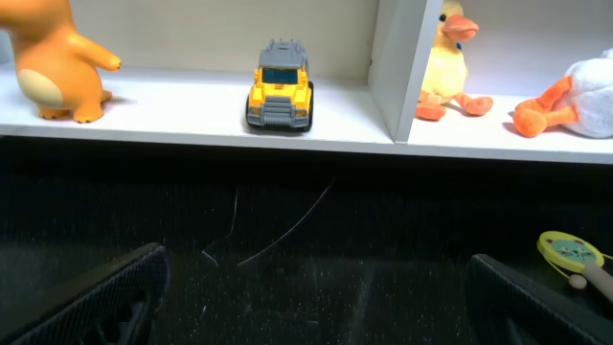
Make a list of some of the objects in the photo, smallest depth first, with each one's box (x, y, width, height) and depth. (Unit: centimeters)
1. yellow toy truck: [245, 39, 68, 93]; 26.8 cm
2. orange dinosaur toy: [0, 0, 122, 123]; 27.0 cm
3. white plush toy: [513, 49, 100, 89]; 30.0 cm
4. yellow duck plush toy: [416, 1, 77, 120]; 33.8 cm

